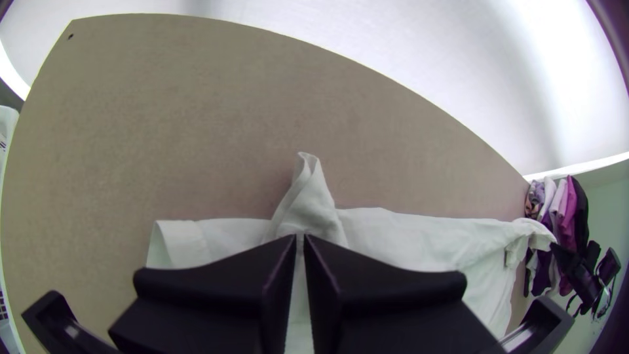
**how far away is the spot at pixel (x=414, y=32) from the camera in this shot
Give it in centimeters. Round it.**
around 20 centimeters

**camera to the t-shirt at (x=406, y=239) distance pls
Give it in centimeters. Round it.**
around 16 centimeters

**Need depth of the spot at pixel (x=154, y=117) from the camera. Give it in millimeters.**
around 120 millimeters

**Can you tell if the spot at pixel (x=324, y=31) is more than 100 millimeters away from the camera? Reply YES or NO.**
YES

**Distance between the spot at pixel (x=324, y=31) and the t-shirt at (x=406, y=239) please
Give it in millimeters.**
around 245 millimeters

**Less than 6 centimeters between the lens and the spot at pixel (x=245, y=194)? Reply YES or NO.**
NO

